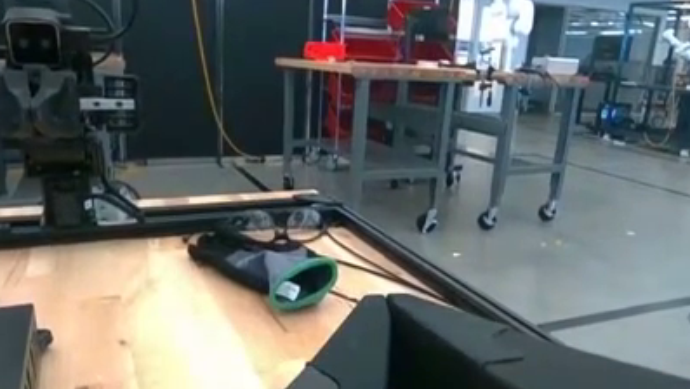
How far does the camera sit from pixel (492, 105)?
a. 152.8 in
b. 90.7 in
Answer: a
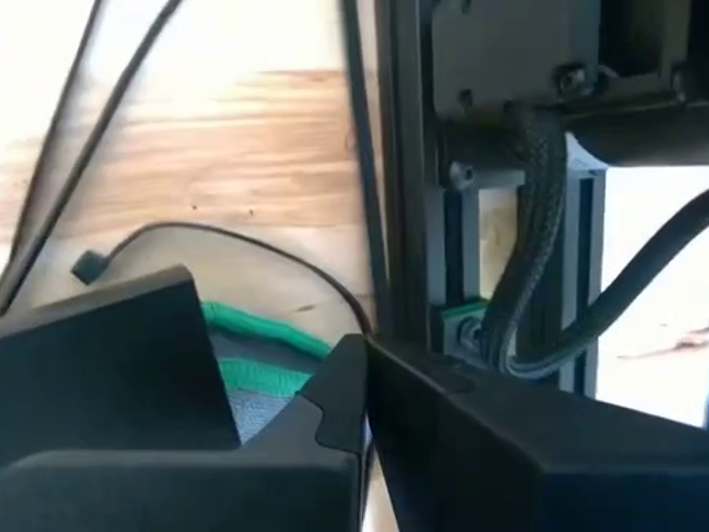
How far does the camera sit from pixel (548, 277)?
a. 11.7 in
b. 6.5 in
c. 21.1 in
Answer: b
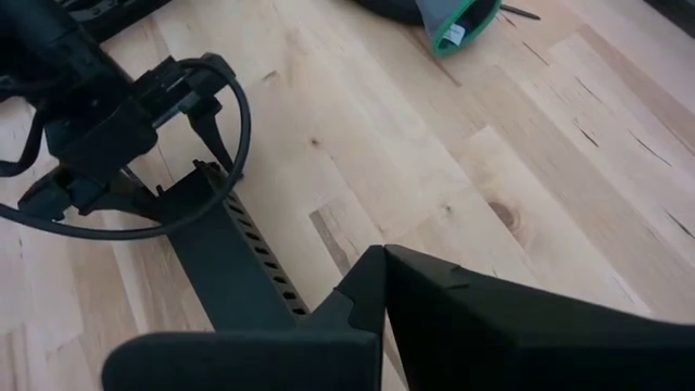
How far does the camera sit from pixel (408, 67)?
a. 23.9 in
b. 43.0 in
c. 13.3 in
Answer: c
